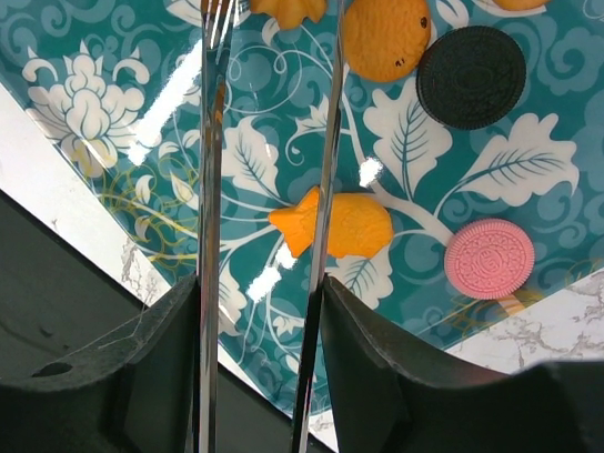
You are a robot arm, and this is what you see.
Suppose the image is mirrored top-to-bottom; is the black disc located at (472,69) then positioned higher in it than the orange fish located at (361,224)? no
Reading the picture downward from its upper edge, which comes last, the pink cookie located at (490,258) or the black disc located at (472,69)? the pink cookie
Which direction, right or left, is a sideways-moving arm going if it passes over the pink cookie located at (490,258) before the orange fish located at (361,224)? left
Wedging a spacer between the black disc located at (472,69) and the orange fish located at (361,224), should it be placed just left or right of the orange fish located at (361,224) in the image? right
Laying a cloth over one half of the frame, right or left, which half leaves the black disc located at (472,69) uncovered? left
